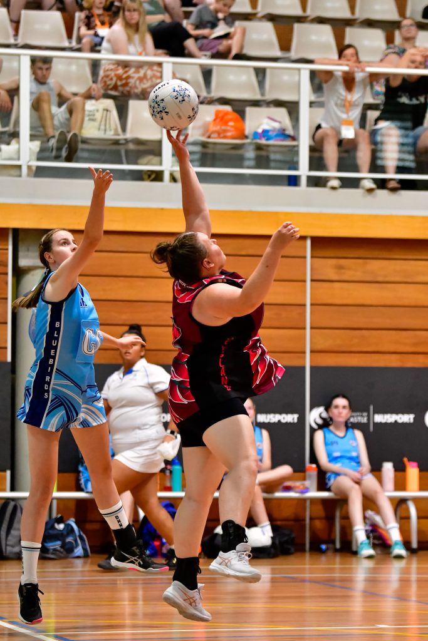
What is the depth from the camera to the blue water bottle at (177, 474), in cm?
1631.7
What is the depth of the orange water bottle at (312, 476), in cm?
1666.4
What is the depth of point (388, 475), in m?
16.758
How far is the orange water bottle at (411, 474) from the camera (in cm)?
1683.8
